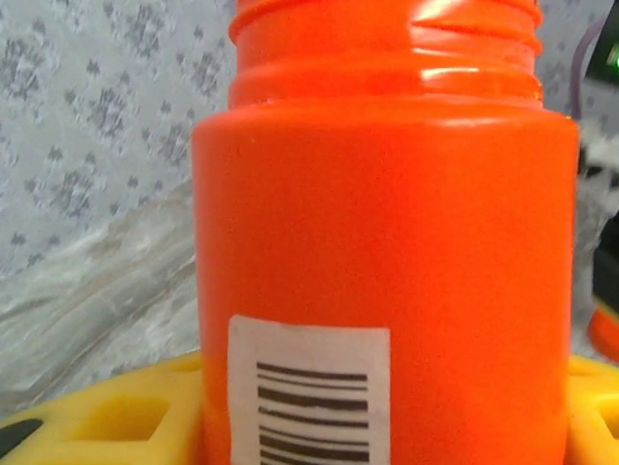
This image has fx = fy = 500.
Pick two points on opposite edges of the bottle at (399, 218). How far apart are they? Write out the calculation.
Physical span ~ 4.5 cm
Opposite edges: (196, 218), (574, 218)
Span in the image = 574 - 196 = 378 px
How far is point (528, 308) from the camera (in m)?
0.05
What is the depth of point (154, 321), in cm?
40.2
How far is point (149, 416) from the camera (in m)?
0.07
